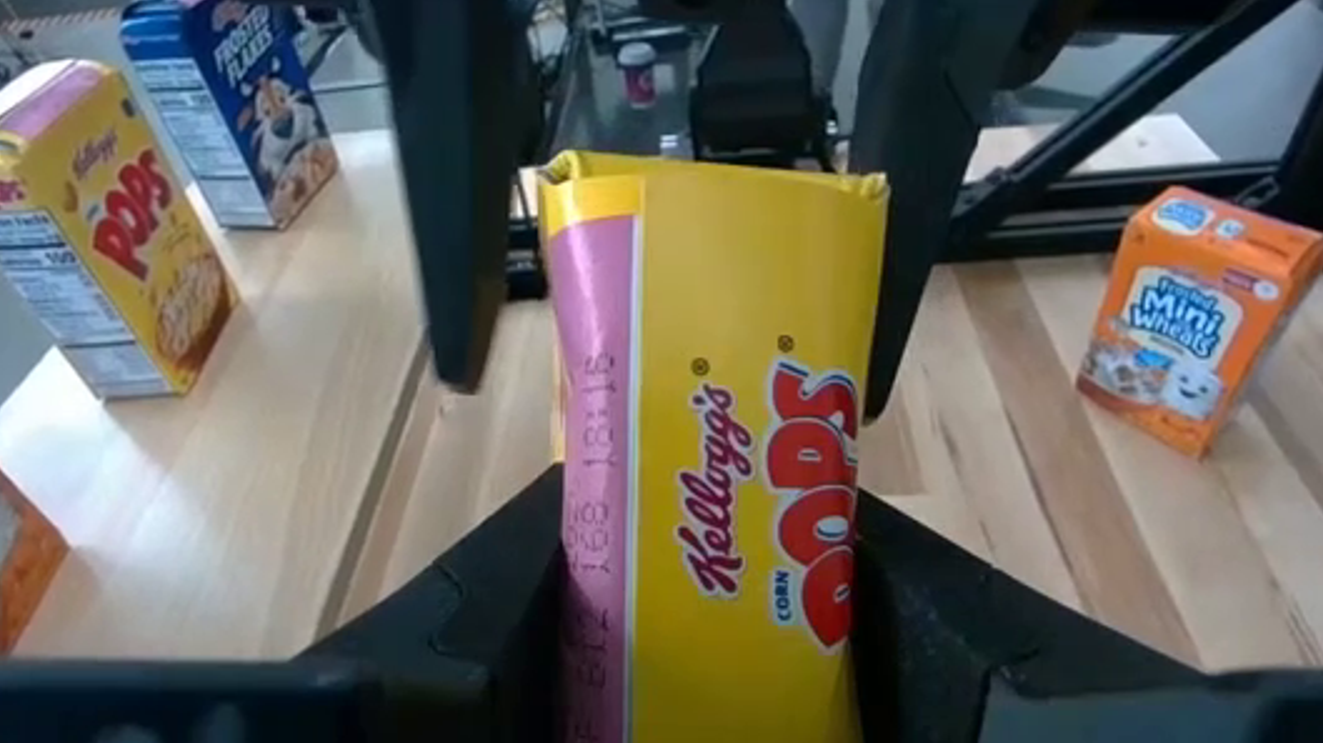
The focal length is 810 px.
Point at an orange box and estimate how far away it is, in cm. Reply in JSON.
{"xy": [1214, 266], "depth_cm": 37.9}
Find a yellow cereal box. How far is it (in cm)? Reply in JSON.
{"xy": [48, 168], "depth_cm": 29.2}
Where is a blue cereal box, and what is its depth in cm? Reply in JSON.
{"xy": [208, 43], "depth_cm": 38.7}
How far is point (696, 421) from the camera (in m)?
0.076
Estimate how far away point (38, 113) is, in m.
0.293
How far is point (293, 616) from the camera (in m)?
0.268
